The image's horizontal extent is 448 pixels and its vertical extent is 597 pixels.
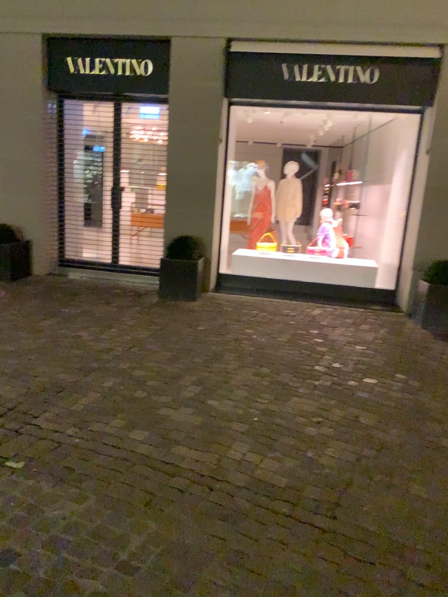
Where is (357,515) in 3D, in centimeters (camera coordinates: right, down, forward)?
(61, 102, 225)

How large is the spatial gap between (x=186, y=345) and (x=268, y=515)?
2.29 metres

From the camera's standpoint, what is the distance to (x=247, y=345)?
4.47 meters

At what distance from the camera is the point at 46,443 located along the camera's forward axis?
8.80 feet

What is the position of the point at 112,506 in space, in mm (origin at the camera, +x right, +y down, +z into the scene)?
(-487, 940, 2176)

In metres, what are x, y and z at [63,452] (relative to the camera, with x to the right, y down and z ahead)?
(-0.84, 0.84, 2.60)

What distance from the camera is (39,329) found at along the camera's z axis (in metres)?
4.56

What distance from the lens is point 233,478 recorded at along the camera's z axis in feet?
8.14

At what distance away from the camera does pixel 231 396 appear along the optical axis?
11.2 ft

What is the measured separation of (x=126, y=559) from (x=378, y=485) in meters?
1.31

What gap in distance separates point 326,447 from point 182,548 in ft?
3.83

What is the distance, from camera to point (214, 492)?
7.70ft

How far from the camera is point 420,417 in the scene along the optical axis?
3252 mm

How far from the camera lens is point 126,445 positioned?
271 centimetres

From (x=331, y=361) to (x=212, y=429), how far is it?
5.23 ft

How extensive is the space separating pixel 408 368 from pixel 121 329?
2.59 meters

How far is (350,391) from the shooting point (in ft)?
11.8

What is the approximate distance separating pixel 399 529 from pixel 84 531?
1344mm
